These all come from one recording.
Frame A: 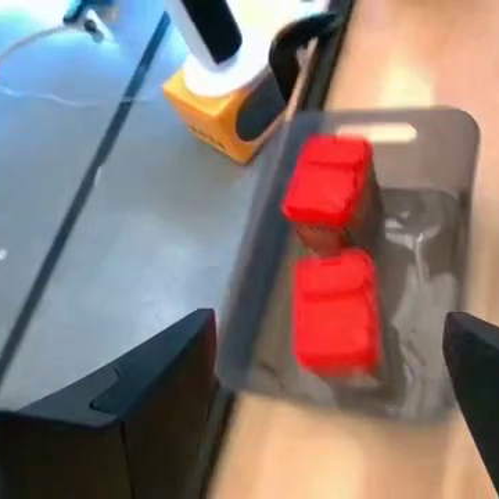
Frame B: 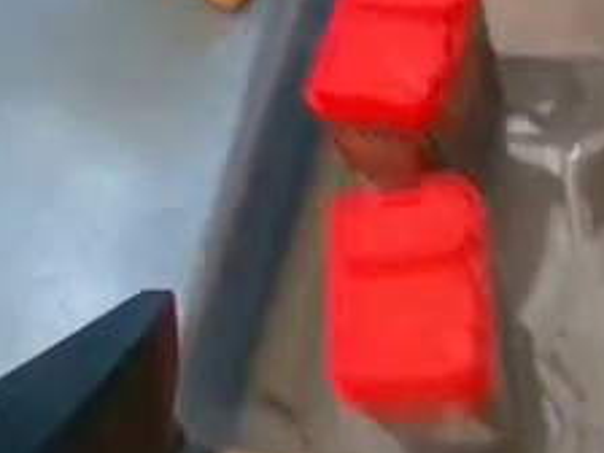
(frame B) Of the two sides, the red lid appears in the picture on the right.
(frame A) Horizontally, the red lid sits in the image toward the right.
